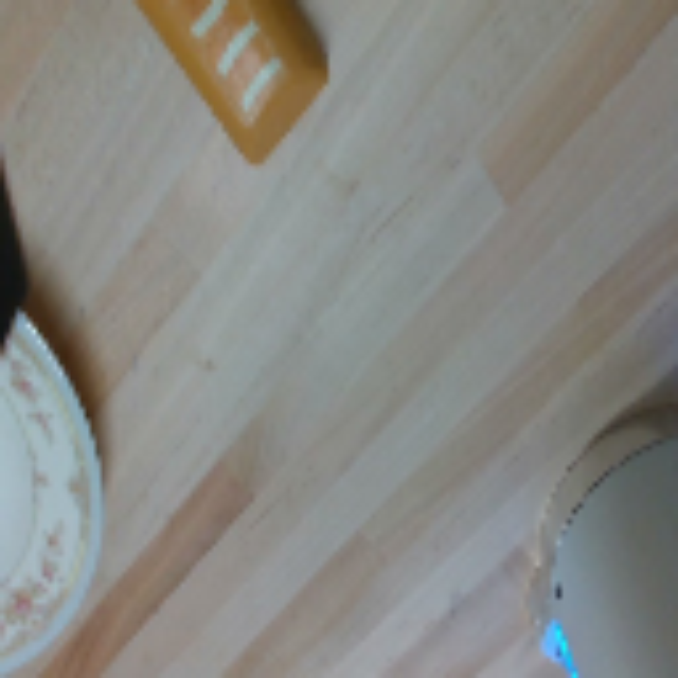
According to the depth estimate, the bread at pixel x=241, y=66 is 28.0cm from the camera.
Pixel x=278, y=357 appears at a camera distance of 36.2cm.
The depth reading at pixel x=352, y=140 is 31.7cm.
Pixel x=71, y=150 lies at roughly 30.7cm from the camera.
